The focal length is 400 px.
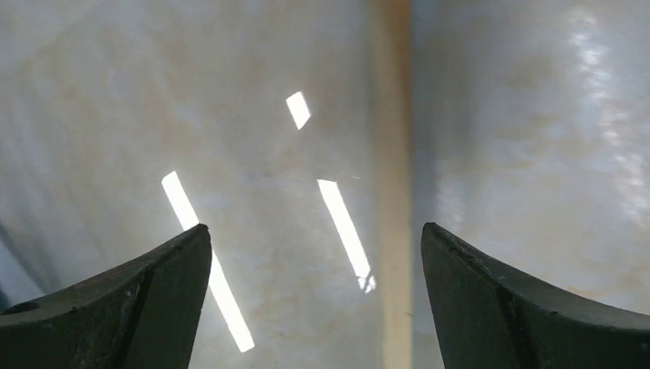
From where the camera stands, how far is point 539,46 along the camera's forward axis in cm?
15.8

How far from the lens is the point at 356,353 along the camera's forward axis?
0.263 m

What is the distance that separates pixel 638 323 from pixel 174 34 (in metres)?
0.236

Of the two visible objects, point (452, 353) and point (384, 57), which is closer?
point (452, 353)

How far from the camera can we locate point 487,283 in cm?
9.1

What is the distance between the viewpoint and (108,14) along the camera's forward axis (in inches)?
9.28

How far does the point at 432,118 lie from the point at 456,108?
0.038 feet

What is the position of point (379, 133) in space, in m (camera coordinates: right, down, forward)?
(0.028, -0.026, 0.199)

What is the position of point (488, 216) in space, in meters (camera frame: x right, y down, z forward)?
(0.080, 0.015, 0.193)

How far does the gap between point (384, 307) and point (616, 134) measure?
0.150 m

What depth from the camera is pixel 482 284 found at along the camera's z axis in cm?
9.3

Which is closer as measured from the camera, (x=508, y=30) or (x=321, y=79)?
(x=508, y=30)

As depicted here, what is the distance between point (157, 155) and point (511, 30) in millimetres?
221

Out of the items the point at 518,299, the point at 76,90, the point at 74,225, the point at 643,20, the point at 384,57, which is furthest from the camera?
the point at 74,225

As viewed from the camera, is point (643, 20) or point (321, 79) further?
point (321, 79)

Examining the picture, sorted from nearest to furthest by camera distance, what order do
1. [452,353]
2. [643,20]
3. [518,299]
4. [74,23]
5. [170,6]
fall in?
[518,299]
[452,353]
[643,20]
[170,6]
[74,23]

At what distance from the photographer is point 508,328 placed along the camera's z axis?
81 millimetres

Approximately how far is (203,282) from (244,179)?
11.3cm

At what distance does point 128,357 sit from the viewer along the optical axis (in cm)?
8.5

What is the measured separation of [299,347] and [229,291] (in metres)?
0.064

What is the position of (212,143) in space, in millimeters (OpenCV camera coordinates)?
(-69, -25, 242)

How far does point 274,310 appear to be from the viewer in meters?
0.278

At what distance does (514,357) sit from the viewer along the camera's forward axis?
78 mm
